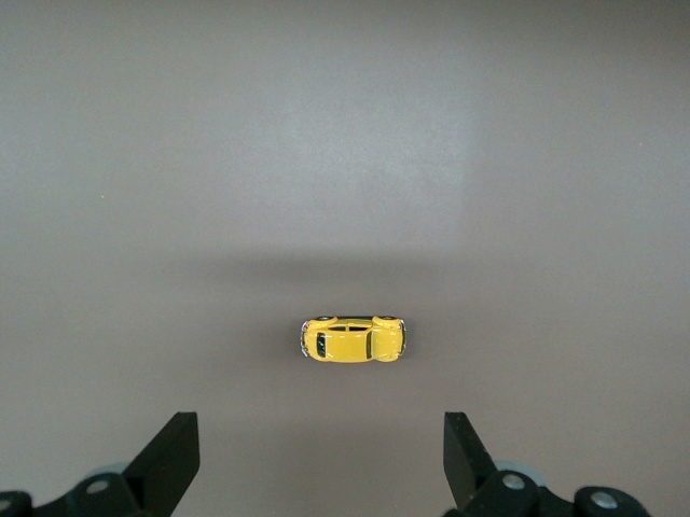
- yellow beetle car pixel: (354, 339)
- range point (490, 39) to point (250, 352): 41.6cm.
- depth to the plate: Not in this picture.
